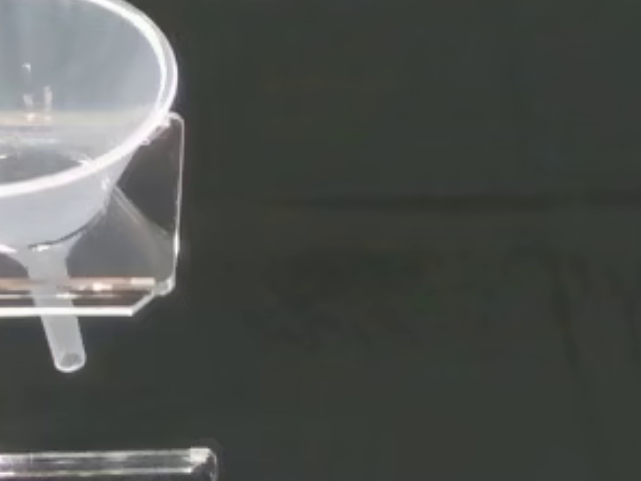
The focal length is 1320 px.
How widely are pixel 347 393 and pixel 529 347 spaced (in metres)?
0.087

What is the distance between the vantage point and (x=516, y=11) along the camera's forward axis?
78.2cm

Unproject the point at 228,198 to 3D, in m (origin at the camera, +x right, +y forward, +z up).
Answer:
(-0.045, 0.659, 0.021)

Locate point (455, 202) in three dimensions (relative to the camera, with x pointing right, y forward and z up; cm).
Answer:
(6.8, 66.0, 1.9)

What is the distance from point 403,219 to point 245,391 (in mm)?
132

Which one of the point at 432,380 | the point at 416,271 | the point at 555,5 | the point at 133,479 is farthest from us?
the point at 555,5

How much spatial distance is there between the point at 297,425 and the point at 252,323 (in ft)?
0.206

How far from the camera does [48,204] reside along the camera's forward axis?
1.108 ft

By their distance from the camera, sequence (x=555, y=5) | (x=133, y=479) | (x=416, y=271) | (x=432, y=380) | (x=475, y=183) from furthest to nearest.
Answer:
(x=555, y=5) > (x=475, y=183) > (x=416, y=271) > (x=432, y=380) > (x=133, y=479)

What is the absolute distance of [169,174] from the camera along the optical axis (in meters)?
0.384

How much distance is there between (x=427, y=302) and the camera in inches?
24.01

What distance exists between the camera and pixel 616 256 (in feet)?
2.080

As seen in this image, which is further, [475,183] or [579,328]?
[475,183]

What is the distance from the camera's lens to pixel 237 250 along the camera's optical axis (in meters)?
0.633

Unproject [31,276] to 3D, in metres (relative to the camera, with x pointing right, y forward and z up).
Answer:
(-0.077, 0.360, -0.010)

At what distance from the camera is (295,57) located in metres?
0.745

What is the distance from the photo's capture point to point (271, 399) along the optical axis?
22.26 inches

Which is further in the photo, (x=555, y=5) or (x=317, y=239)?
(x=555, y=5)

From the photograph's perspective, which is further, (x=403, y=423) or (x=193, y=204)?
(x=193, y=204)

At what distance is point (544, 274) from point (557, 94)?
0.142m

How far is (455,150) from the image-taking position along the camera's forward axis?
0.689 meters

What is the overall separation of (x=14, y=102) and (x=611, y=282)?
0.328 m

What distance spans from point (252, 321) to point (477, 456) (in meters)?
0.123
